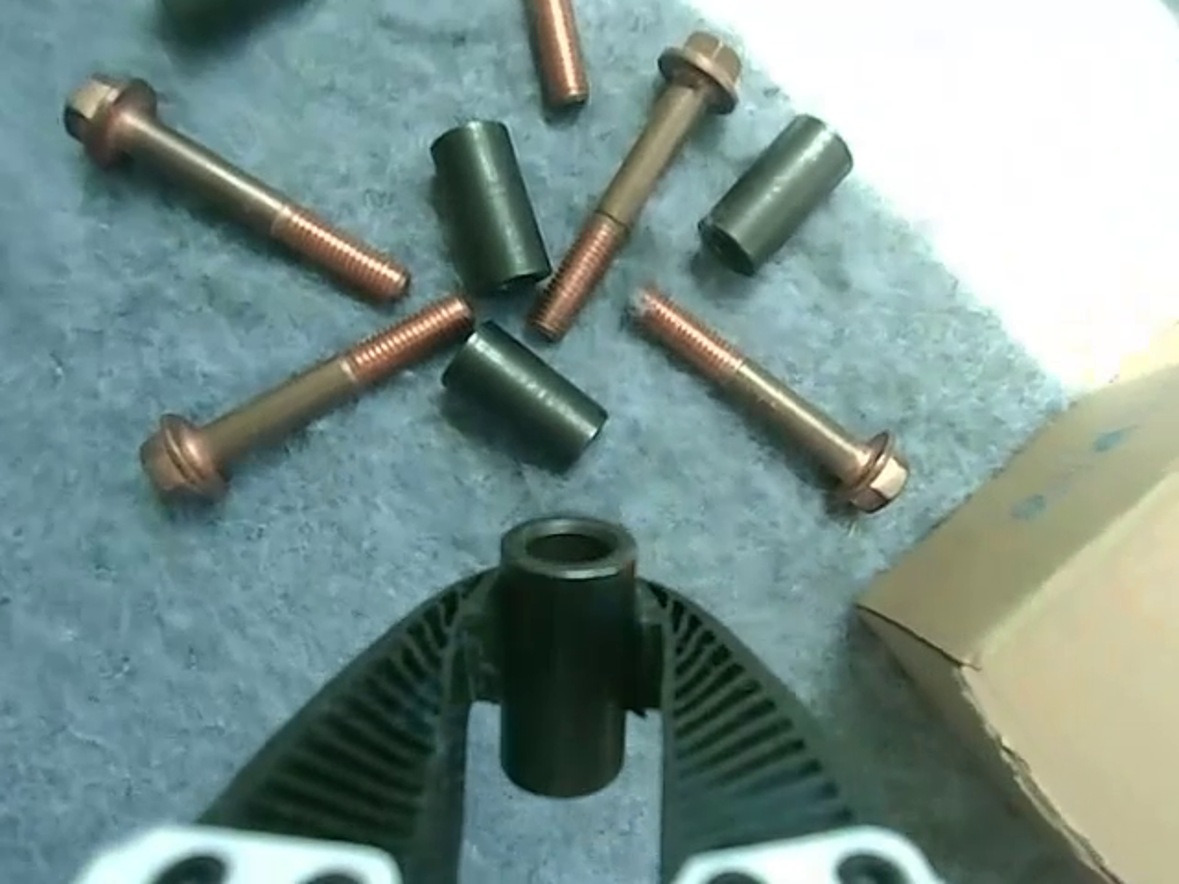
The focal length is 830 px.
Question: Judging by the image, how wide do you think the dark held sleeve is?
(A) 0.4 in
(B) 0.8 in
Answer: B

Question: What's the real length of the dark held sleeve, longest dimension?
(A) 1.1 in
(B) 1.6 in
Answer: B

